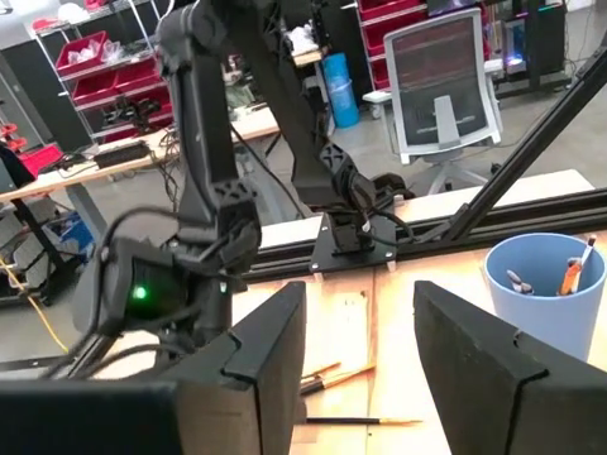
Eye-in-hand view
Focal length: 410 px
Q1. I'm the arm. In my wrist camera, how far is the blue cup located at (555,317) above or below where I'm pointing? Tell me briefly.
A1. Roughly 103 millimeters down.

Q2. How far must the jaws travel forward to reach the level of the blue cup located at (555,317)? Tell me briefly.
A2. The blue cup located at (555,317): 158 millimeters.

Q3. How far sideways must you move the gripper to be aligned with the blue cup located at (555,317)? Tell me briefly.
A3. It comes to 156 millimeters right.

